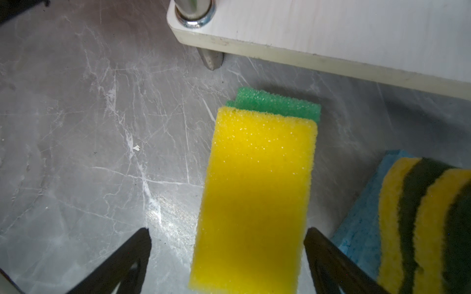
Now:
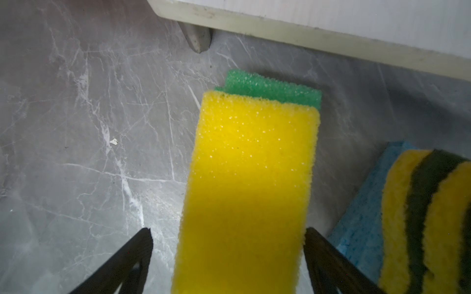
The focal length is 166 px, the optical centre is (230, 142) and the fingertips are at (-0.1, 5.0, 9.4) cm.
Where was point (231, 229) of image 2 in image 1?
[241, 223]
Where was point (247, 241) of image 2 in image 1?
[255, 234]
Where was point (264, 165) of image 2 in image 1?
[270, 169]
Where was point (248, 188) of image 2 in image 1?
[256, 189]
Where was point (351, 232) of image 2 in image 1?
[352, 234]
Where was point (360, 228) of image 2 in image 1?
[360, 229]
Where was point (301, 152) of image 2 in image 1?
[301, 158]
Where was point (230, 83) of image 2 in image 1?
[240, 99]
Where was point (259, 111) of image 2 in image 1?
[265, 123]
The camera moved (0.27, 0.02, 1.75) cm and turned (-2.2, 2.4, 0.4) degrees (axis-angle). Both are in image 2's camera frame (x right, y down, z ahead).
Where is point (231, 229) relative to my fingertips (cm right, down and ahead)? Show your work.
Match in image 1: (241, 223)
Lens distortion: small
Without the rotation = (241, 223) rotated by (2.2, -2.4, -0.4) degrees = (234, 215)
Disparity in y = 215 - 229 = -14 px
Pixels from centre = 215 - 142 = 73 px
Depth = (focal length × move down - pixels from centre × move ahead) / disparity = (166 × 0.02 - 73 × 1.75) / (-14) = (3.32 - 127.75) / (-14) = -124.43 / (-14) = 8.9 cm
Right of the camera ≈ 0.1 cm
Down from the camera ≈ 4.4 cm
Offset = (right, down, depth) - fingertips = (0.1, 4.4, 8.9) - (-0.1, 5.0, 9.4) = (0.2, -0.6, -0.5) cm
Between the fingers? yes
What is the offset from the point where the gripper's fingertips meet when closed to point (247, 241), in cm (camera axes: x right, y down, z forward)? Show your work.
Match in image 1: (255, 234)
Lens distortion: small
Without the rotation = (255, 234) rotated by (2.2, -2.4, -0.4) degrees = (248, 225)
Disparity in y = 225 - 241 = -16 px
Pixels from centre = 225 - 142 = 83 px
Depth = (focal length × move down - pixels from centre × move ahead) / disparity = (166 × 0.02 - 83 × 1.75) / (-16) = (3.32 - 145.25) / (-16) = -141.93 / (-16) = 8.9 cm
Right of the camera ≈ 0.9 cm
Down from the camera ≈ 5.0 cm
Offset = (right, down, depth) - fingertips = (0.9, 5.0, 8.9) - (-0.1, 5.0, 9.4) = (1.0, 0.0, -0.5) cm
Between the fingers? yes
